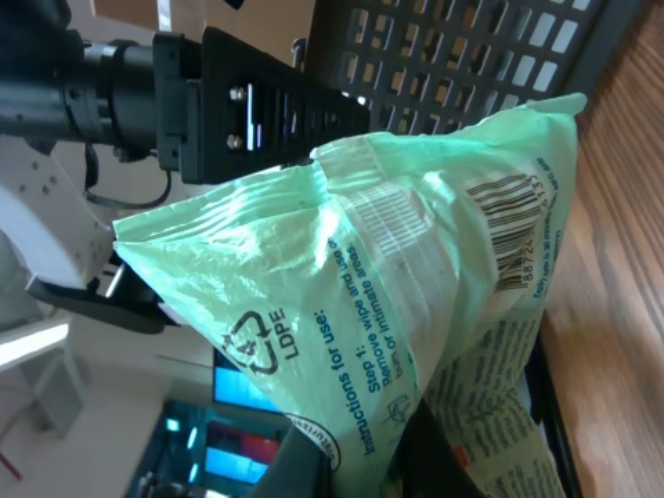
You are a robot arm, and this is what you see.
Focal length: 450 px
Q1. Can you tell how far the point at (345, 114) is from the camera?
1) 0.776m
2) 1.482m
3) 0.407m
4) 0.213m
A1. 4)

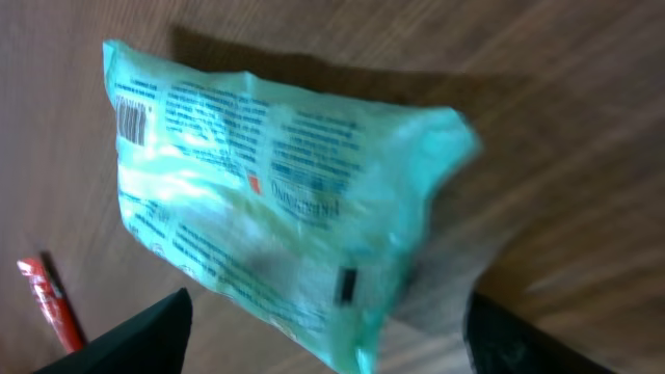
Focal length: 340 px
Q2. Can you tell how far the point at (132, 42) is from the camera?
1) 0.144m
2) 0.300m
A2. 1)

